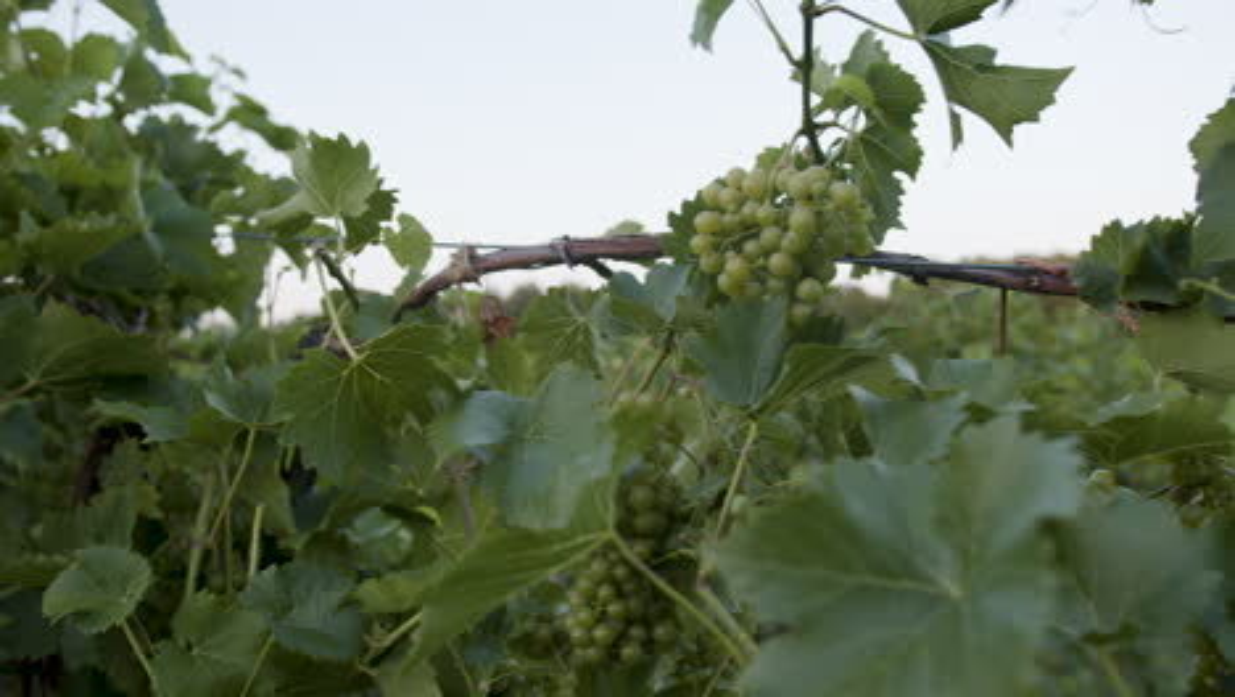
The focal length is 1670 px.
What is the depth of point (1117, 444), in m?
1.021
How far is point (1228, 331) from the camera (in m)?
1.132
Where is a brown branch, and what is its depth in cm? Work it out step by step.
Location: (531, 260)
Edges: (399, 304), (658, 238)
Size in the image = sqrt((658 - 399)^2 + (304 - 238)^2) = 267 px
True size: about 20.6 cm
Depth = focal length * true size / size in the image = 1670 * 20.6 / 267 = 128.8 cm
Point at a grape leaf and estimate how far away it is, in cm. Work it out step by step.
Location: (885, 130)
Edges: (872, 33), (882, 236)
Size in the image = sqrt((882 - 872)^2 + (236 - 33)^2) = 203 px
True size: about 14.1 cm
Depth = focal length * true size / size in the image = 1670 * 14.1 / 203 = 116.0 cm
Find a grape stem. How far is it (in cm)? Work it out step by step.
Location: (682, 603)
Edges: (610, 537), (748, 663)
Size in the image = sqrt((748 - 610)^2 + (663 - 537)^2) = 187 px
True size: about 9.6 cm
Depth = focal length * true size / size in the image = 1670 * 9.6 / 187 = 85.7 cm
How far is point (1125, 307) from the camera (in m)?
1.191
